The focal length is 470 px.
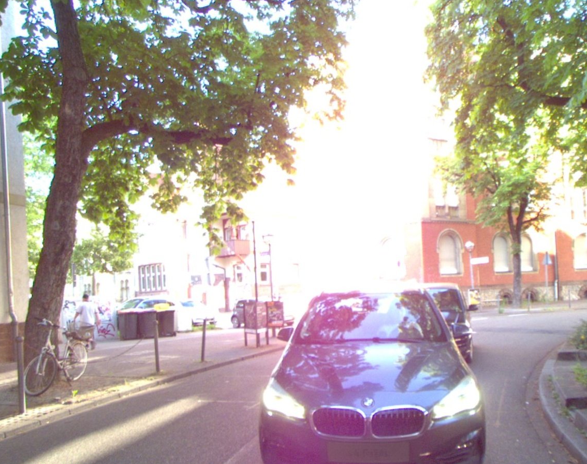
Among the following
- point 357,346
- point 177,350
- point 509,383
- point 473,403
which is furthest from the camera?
point 177,350

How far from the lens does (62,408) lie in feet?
23.3

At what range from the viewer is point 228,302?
43.9 m

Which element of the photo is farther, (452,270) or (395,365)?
(452,270)

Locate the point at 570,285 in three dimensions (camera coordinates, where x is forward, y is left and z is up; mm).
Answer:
(29589, -18524, -3471)

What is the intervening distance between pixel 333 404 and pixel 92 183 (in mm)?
10021

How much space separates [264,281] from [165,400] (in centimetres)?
3530

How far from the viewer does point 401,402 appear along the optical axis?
10.6 ft

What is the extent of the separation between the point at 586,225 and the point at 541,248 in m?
3.80

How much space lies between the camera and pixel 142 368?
35.0 feet

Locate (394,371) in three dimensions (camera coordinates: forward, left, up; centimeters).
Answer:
(365, -84, -112)

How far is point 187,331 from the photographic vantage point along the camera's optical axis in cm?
2069

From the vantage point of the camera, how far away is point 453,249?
1080 inches

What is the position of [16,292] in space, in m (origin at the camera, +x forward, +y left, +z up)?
(11.73, 6.49, -1.49)

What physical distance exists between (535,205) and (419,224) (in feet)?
20.5

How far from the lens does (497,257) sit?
2901 centimetres

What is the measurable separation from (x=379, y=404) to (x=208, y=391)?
553 cm

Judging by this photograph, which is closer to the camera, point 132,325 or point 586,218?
point 132,325

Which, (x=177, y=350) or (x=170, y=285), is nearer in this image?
(x=177, y=350)

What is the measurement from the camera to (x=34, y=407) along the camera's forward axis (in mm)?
7241

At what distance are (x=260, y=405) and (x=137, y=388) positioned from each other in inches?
222

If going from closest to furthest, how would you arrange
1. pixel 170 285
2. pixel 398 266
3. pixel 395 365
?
pixel 395 365 → pixel 398 266 → pixel 170 285

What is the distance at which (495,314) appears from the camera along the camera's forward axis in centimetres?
2230
